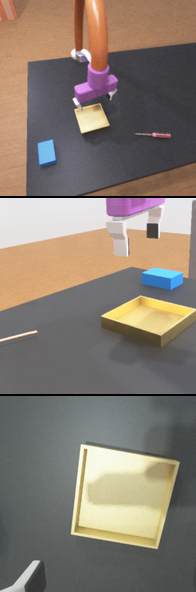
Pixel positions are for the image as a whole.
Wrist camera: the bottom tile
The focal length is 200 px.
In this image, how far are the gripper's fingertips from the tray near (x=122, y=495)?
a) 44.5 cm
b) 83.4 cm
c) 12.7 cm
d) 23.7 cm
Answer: c)
